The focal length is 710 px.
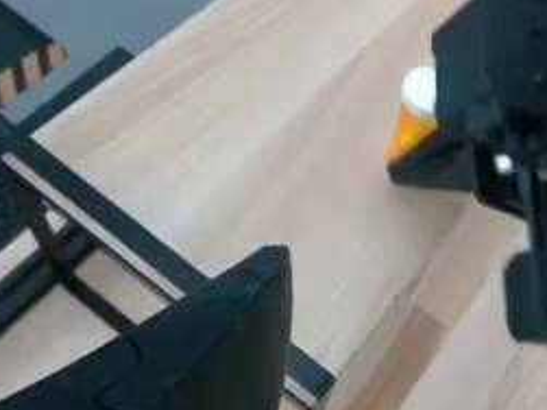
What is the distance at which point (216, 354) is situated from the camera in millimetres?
75

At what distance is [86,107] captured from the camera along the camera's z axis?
385 mm

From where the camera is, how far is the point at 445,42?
0.250m

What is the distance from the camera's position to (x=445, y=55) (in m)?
0.248

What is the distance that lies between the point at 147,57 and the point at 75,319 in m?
0.182

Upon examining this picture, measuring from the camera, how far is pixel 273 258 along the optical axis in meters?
0.100

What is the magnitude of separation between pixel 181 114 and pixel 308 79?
73 mm

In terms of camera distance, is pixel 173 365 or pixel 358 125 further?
pixel 358 125

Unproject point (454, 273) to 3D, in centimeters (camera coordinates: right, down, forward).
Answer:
(13.2, 5.0, 50.3)

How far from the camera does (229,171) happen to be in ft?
1.207

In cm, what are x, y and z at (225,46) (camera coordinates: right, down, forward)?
(-2.6, -9.1, 41.0)

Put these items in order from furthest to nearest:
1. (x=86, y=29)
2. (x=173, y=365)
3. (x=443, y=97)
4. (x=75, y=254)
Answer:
(x=86, y=29)
(x=75, y=254)
(x=443, y=97)
(x=173, y=365)

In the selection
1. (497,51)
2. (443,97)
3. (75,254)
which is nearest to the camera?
(497,51)

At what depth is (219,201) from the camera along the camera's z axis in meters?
0.358

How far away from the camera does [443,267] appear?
50.6 cm

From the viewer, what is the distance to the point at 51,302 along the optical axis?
0.489 metres

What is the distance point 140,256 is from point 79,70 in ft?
4.586

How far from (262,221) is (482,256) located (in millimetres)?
226

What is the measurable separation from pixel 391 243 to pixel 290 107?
0.096 m

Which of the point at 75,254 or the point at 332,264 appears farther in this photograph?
the point at 75,254

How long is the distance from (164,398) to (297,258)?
0.917 ft

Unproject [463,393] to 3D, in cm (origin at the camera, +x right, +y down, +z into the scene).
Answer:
(12.6, 12.4, 46.1)

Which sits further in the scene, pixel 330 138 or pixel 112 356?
pixel 330 138
